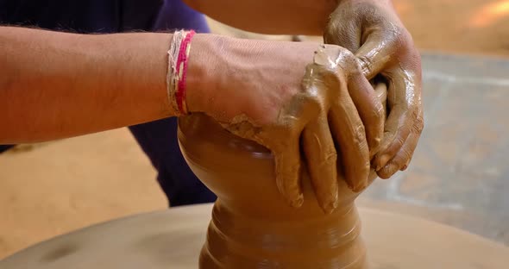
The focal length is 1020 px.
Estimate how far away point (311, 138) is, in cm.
75.8
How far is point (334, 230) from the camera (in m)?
0.83
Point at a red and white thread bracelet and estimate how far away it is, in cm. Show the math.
Pixel: (179, 70)
Edges: (178, 115), (181, 31)
Apparent size = √((181 - 178)² + (115 - 31)²) = 84 px
True size ≈ 6.4 cm
Depth = focal length × true size / apparent size = 1020 × 6.4 / 84 = 77.7 cm
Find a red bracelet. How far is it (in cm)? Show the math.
Pixel: (183, 71)
Edges: (180, 111), (187, 33)
Apparent size = √((187 - 180)² + (111 - 33)²) = 78 px
True size ≈ 6.1 cm
Depth = focal length × true size / apparent size = 1020 × 6.1 / 78 = 79.8 cm
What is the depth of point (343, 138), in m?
0.77
